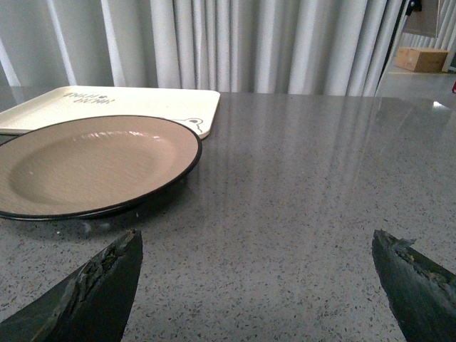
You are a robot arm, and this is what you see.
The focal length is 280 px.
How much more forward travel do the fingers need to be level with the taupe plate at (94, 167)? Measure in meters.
0.219 m
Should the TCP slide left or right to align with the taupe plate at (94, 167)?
Left
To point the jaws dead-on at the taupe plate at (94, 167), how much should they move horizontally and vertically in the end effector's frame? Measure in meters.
Left: 0.168 m, down: 0.091 m
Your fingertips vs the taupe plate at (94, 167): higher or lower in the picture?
Lower
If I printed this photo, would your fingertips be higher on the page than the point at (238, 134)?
No
